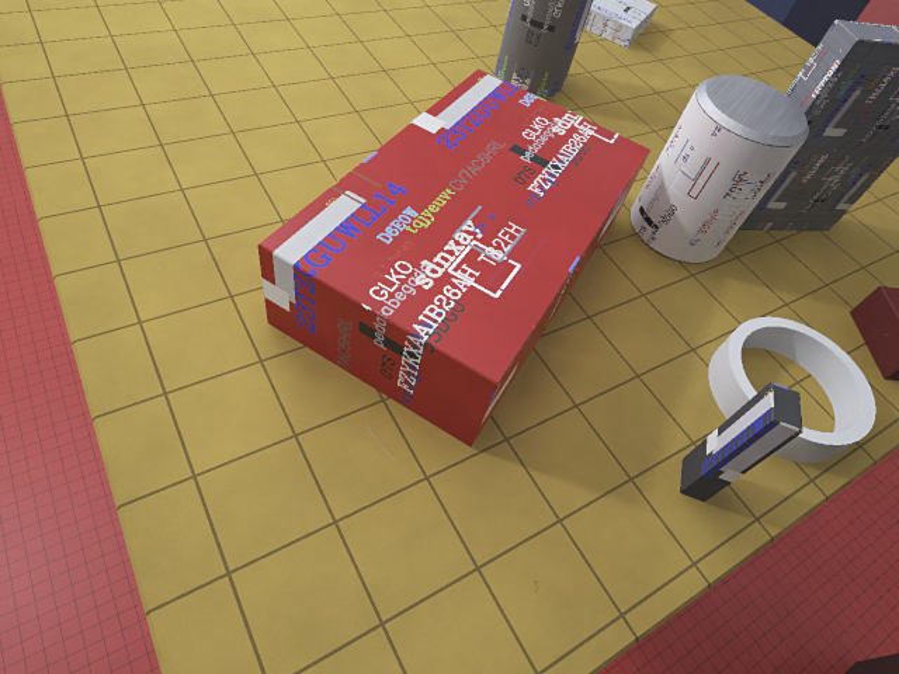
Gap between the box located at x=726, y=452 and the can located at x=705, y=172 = 16.2 cm
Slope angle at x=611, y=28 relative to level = 90 deg
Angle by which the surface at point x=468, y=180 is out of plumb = 90 deg
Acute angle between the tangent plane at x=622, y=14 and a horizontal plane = 2 deg
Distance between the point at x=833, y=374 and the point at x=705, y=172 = 15.4 cm
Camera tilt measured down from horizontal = 52 deg
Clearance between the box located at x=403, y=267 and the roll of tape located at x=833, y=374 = 10.1 cm
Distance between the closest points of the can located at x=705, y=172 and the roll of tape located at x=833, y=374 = 6.6 cm
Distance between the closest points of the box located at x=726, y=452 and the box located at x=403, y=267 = 10.4 cm
